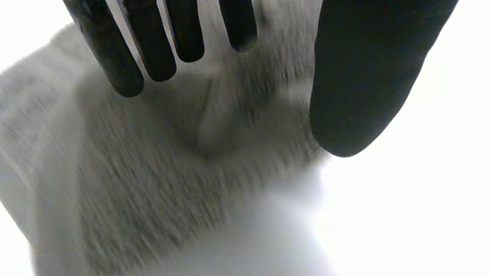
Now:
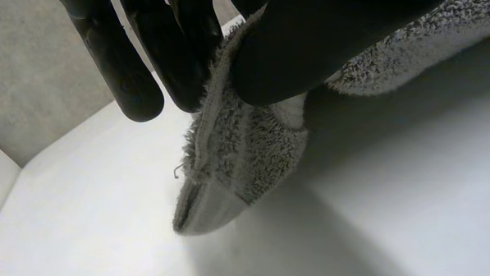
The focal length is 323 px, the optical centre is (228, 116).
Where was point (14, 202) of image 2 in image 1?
out of view
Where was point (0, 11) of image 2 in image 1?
out of view
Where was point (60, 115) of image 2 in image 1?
out of view
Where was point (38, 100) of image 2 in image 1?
out of view
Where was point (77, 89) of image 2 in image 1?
out of view
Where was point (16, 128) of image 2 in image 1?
out of view
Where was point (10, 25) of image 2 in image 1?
out of view
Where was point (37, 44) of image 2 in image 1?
out of view
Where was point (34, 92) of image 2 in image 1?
out of view
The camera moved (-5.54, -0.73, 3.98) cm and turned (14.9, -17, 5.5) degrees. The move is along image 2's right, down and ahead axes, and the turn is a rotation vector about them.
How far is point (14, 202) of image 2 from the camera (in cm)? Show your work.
In image 1: out of view, so can't triangulate
Depth by eye ≈ 50.6 cm
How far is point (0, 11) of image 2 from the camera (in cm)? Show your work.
In image 1: out of view, so can't triangulate
Depth by eye ≈ 57.9 cm
